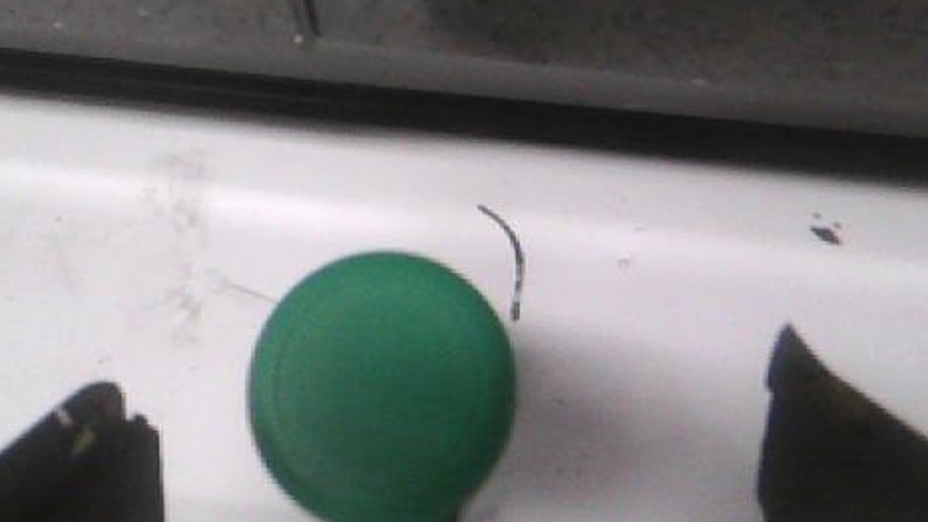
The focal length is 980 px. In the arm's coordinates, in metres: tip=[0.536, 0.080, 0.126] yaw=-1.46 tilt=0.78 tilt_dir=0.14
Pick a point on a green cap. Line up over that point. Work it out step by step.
Green cap: pixel (381, 393)
Where the gripper would land: (463, 467)
Error right in the picture ≈ -0.011 m
Error up in the picture ≈ 0.010 m
Picture right, in the arm's axes = (cos(yaw), sin(yaw)) = (cos(-1.46), sin(-1.46)) = (0.111, -0.994)
Picture up, in the arm's axes = (-sin(yaw), cos(yaw)) = (0.994, 0.111)
Move = error right · picture right + error up · picture up = -0.011 · (0.111, -0.994) + 0.010 · (0.994, 0.111) = (0.009, 0.012) m
Goal = tip + move = (0.536, 0.080) + (0.009, 0.012) = (0.545, 0.092) m
Distance to move = √(0.009² + 0.012²) = 0.015 m
Lined up already (within 0.02 m)? 0.015 < 0.02, so yes
